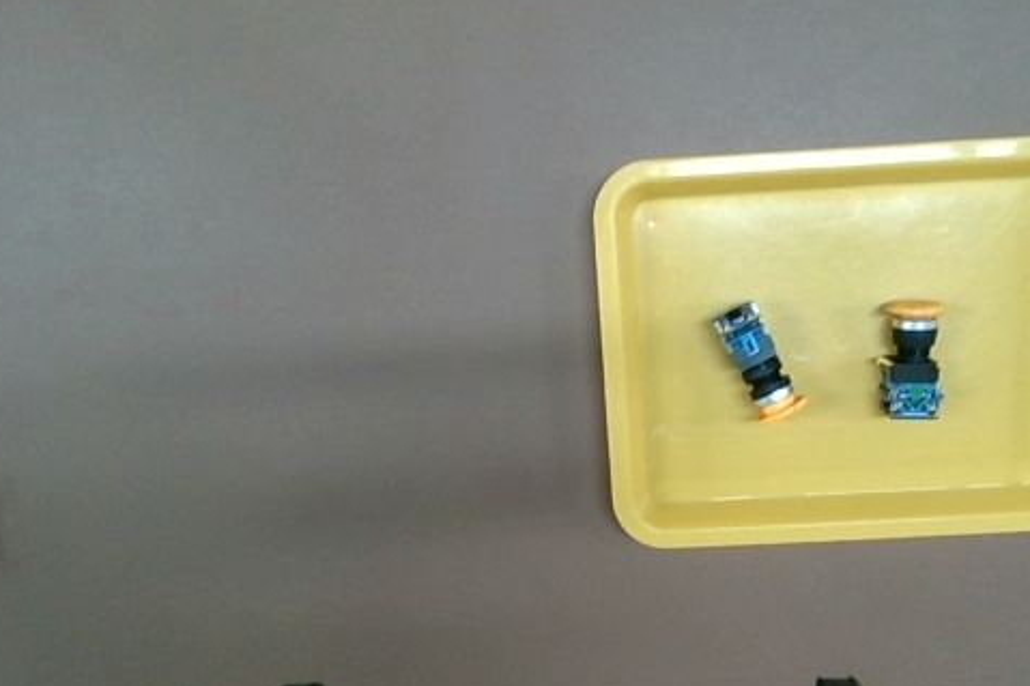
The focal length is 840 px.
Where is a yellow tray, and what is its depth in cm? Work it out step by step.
Location: (992, 229)
Edge pixels: (850, 148), (870, 535)
Size in pixels = sqrt((870 - 850)^2 + (535 - 148)^2) = 388 px
True size ≈ 26.2 cm
Distance from the camera = focal length * true size / size in pixels = 840 * 26.2 / 388 = 56.7 cm
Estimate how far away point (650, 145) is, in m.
0.556
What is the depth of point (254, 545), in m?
0.623
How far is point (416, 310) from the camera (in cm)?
58.4
